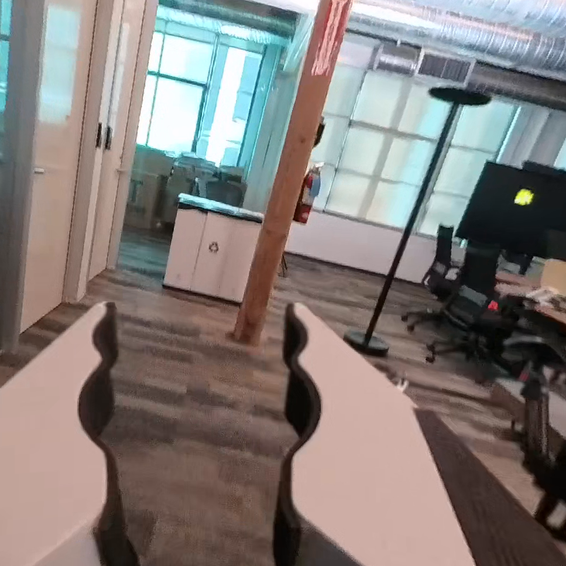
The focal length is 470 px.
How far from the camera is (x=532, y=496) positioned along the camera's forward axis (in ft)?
8.013

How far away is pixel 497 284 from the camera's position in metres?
4.390

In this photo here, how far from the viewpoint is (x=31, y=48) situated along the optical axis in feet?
6.414

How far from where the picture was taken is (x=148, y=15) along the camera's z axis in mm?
3981

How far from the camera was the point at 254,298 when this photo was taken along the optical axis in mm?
3302

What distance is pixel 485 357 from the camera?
4446mm

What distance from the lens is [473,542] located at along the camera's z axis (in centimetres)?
6.9

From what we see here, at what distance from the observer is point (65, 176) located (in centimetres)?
276.3
